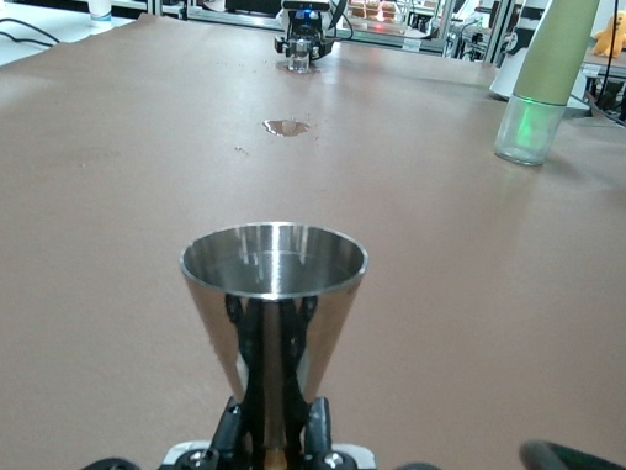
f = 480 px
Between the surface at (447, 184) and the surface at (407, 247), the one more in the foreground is the surface at (407, 247).
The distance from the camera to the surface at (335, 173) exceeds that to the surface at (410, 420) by 30 centimeters.
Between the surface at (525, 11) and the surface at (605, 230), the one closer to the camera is the surface at (605, 230).
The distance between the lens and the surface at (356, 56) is 144 centimeters.
